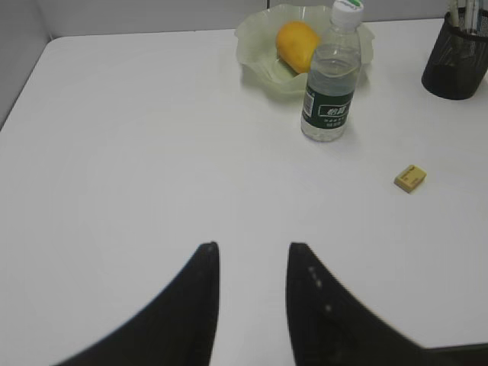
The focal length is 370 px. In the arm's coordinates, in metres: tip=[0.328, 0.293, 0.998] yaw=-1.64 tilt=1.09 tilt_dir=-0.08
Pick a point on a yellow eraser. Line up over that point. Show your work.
Yellow eraser: at (412, 175)
Going straight down, the gripper lands: below the image
Offset right in the image ≈ 0.195 m
Offset up in the image ≈ 0.235 m
Image right, in the arm's axes = (cos(yaw), sin(yaw)) = (cos(-1.64), sin(-1.64)) = (-0.069, -0.998)
Image up, in the arm's axes = (-sin(yaw), cos(yaw)) = (0.998, -0.069)
Move = offset right * image right + offset up * image up = 0.195 * (-0.069, -0.998) + 0.235 * (0.998, -0.069) = (0.221, -0.211) m
New position = tip + move = (0.328, 0.293) + (0.221, -0.211) = (0.549, 0.082) m
Distance to move = sqrt(0.221^2 + (-0.211)^2) = 0.306 m
Already lined up (within 0.02 m)? 0.306 >= 0.02, so no
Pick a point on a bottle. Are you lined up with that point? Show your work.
Bottle: at (336, 60)
Going straight down, the gripper lands: below the image
Offset right in the image ≈ 0.098 m
Offset up in the image ≈ 0.312 m
Image right, in the arm's axes = (cos(yaw), sin(yaw)) = (cos(-1.64), sin(-1.64)) = (-0.069, -0.998)
Image up, in the arm's axes = (-sin(yaw), cos(yaw)) = (0.998, -0.069)
Move = offset right * image right + offset up * image up = 0.098 * (-0.069, -0.998) + 0.312 * (0.998, -0.069) = (0.305, -0.119) m
New position = tip + move = (0.328, 0.293) + (0.305, -0.119) = (0.633, 0.174) m
Distance to move = sqrt(0.305^2 + (-0.119)^2) = 0.327 m
Lined up (within 0.02 m)? 0.327 >= 0.02, so no
